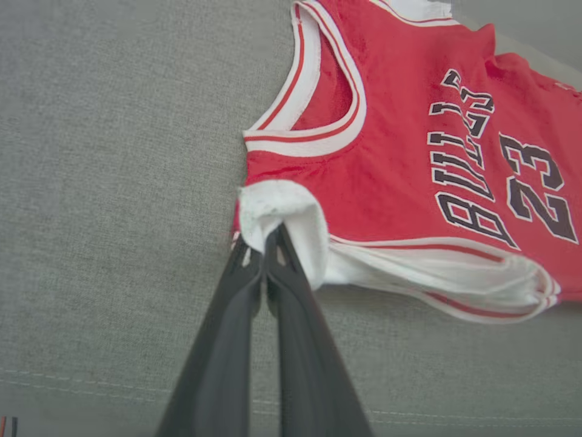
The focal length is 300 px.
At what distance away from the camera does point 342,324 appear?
0.191 meters

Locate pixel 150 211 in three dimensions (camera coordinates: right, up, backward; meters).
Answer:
(-0.082, 0.004, -0.164)

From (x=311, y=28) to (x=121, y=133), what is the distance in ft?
0.624

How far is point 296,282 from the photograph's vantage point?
0.077 metres

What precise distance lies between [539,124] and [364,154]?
23.4 cm

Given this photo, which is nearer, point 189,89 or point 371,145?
point 189,89

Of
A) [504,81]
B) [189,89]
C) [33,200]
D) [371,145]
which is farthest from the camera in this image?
[504,81]

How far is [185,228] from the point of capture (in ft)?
0.555

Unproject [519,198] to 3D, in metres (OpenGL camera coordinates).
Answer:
(0.195, 0.017, -0.271)

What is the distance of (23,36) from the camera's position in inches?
6.48

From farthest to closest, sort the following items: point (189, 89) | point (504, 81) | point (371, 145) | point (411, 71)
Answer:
point (504, 81) > point (411, 71) > point (371, 145) > point (189, 89)

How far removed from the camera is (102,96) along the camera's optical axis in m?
0.171

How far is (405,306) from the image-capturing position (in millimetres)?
209

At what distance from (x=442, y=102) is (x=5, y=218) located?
327mm

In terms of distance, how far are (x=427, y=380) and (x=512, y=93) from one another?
0.304 m

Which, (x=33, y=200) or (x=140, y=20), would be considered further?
(x=140, y=20)

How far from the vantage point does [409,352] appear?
204mm

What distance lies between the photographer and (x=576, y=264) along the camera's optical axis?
0.883 feet

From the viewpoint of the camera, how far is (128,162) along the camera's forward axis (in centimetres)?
16.6

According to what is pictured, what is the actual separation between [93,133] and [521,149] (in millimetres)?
364

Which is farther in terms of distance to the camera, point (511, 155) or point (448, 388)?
point (511, 155)

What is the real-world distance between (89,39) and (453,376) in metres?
0.339

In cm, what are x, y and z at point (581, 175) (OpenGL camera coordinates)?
(29.8, 4.5, -32.6)
